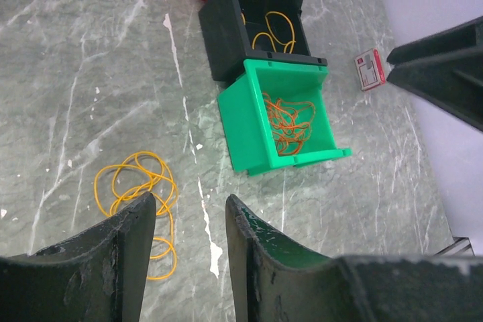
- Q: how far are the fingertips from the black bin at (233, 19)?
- 24.8 centimeters.
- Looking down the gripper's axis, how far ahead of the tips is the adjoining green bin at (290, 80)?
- 23.7 centimeters.
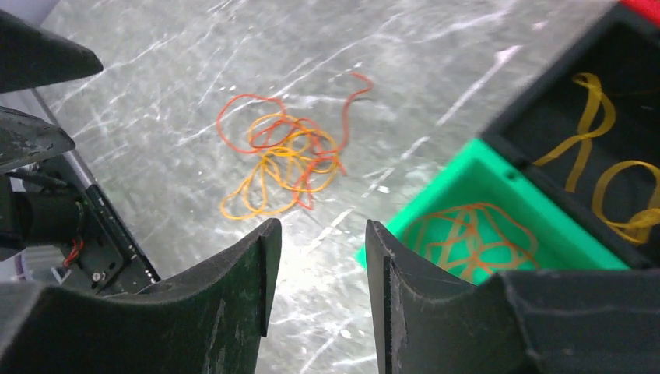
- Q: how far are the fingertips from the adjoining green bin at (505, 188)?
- 15.0 centimeters.
